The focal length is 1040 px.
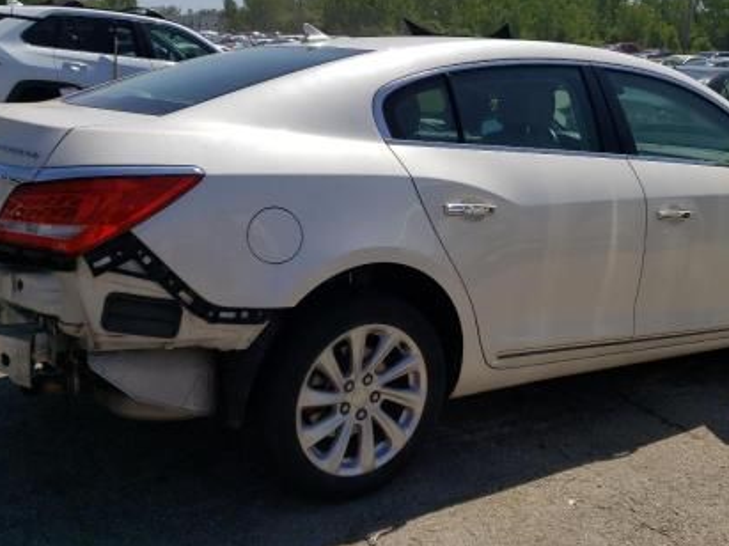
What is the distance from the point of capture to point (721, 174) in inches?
183

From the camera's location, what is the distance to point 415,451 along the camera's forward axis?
3.84 meters

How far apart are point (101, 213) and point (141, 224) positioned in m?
0.12

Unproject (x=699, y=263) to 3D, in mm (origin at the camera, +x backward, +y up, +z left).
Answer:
(-4515, 43, -1467)

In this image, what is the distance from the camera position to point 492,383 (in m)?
4.06

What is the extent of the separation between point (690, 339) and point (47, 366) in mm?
2778

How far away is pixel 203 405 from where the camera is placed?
3399 millimetres

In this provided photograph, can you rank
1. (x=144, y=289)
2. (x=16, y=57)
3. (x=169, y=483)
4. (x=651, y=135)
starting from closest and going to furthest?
(x=144, y=289)
(x=169, y=483)
(x=651, y=135)
(x=16, y=57)

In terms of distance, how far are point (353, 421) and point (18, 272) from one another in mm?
1213

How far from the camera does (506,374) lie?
13.3 feet

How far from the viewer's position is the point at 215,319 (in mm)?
3250

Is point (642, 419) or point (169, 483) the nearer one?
point (169, 483)

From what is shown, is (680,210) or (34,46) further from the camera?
(34,46)

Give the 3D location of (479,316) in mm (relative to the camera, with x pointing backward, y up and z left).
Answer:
(-3865, -161, -428)

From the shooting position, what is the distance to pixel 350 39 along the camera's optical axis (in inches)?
181

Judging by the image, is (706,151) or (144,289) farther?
(706,151)

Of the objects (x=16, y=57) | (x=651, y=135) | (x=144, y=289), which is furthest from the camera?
(x=16, y=57)

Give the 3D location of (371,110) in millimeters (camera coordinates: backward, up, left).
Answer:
(-3722, 580, -26)

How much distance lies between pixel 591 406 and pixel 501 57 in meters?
1.66

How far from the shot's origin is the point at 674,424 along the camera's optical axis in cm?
457

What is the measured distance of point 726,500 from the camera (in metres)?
3.83

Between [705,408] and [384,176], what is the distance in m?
2.14

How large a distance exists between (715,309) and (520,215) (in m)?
1.32
